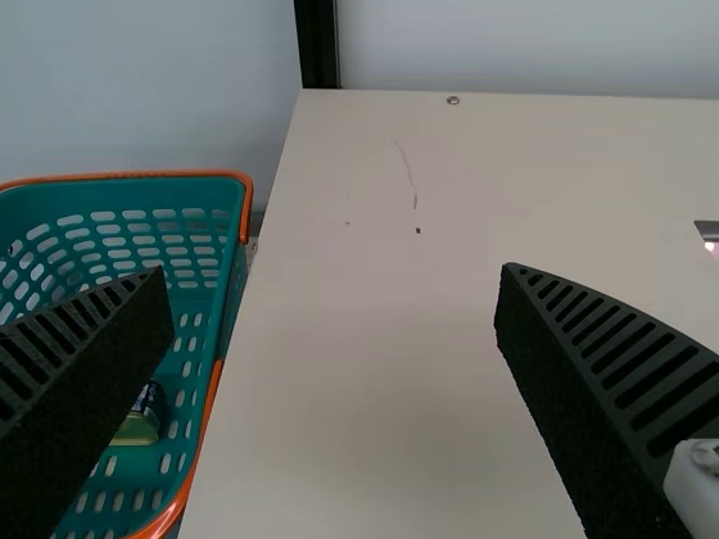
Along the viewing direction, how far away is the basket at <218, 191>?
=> about 53.5 cm
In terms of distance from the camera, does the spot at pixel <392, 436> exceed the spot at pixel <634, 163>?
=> no
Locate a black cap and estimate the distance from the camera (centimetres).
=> not found
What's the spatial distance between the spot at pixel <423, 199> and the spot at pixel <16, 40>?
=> about 51.4 cm
